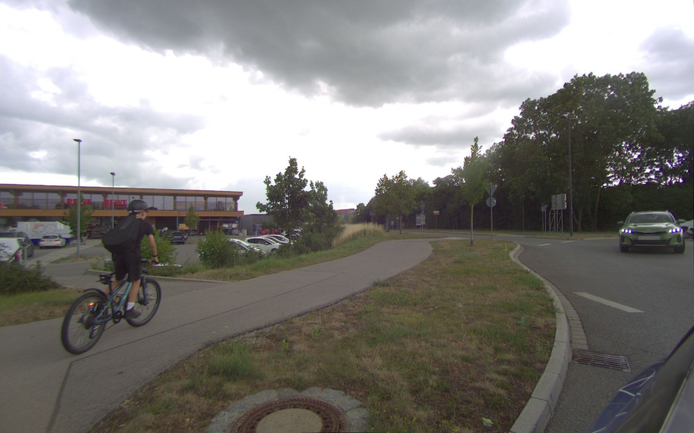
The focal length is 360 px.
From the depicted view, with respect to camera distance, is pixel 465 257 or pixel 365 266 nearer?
pixel 365 266

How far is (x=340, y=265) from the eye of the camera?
10714 millimetres

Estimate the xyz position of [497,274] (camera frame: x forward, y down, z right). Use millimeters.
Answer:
(8404, 1400, 3624)

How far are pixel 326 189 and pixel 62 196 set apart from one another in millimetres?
49465

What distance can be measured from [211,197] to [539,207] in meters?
55.9

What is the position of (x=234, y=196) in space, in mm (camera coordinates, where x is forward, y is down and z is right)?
(71576, -3069, -21642)

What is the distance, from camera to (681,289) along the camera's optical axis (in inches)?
265

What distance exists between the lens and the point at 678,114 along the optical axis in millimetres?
36254

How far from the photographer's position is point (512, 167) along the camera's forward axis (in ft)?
152

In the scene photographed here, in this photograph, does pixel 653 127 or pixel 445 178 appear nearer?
pixel 653 127

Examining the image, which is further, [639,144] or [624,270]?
[639,144]

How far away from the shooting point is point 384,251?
15.0 metres

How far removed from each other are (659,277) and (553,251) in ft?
20.3

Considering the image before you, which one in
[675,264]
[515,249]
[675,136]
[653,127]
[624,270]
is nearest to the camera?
[624,270]

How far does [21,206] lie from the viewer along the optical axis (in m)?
56.3

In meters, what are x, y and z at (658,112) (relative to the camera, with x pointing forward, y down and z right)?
(38.85, -10.48, 34.23)

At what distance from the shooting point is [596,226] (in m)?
39.0

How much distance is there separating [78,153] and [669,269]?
32758 mm

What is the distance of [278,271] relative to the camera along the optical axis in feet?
31.8

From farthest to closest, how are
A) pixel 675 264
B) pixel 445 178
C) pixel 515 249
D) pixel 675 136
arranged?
pixel 445 178
pixel 675 136
pixel 515 249
pixel 675 264

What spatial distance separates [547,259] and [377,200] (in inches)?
1180

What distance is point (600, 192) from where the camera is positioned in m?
35.9

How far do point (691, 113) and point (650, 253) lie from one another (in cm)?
3583
